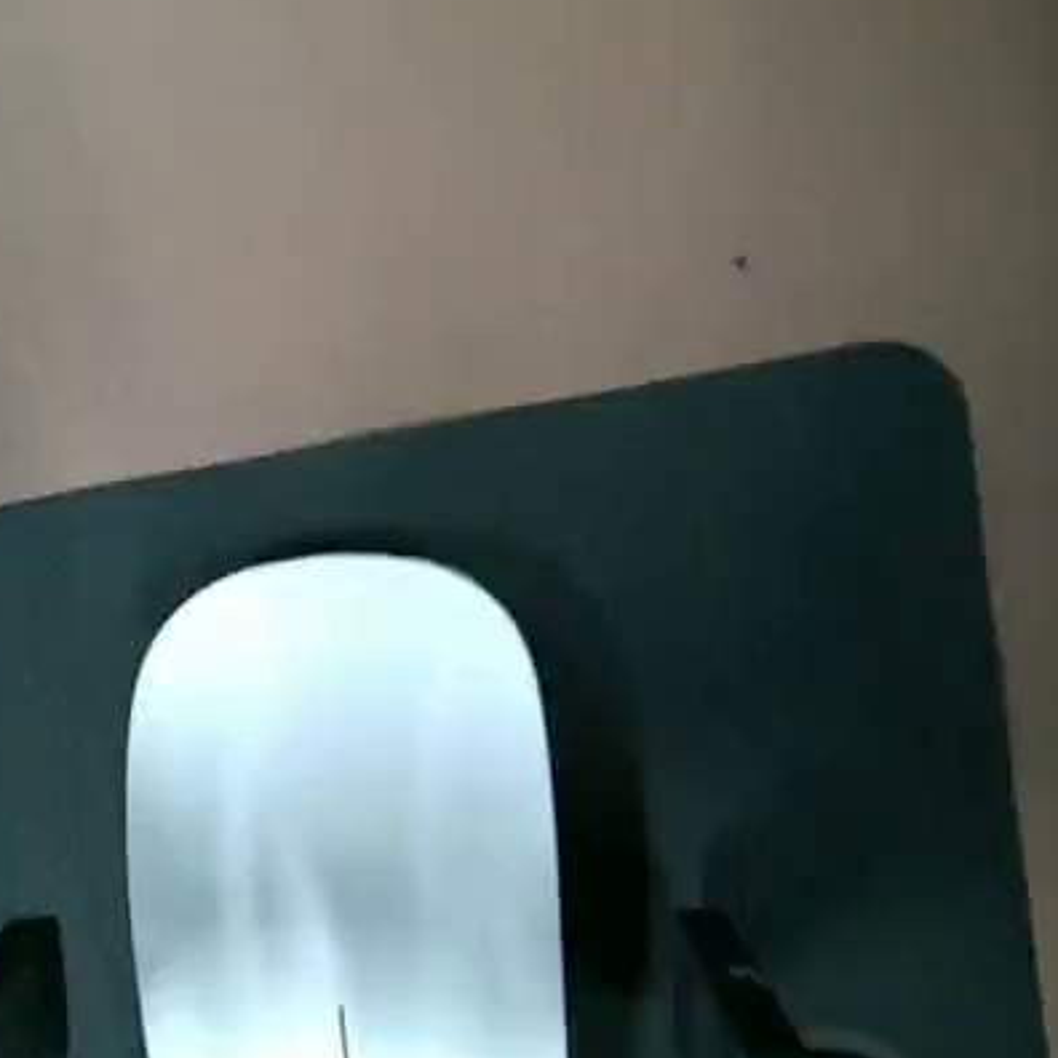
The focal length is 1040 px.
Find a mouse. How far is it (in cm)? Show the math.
Pixel: (343, 874)
Edges: (128, 892), (557, 867)
Span in the image = sqrt((557 - 128)^2 + (892 - 867)^2) = 430 px
Actual span ≈ 6.1 cm
Distance from the camera = focal length * actual span / span in the image = 1040 * 6.1 / 430 = 14.8 cm
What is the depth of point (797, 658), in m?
0.147
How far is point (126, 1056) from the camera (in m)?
0.167
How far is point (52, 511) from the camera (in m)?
0.158
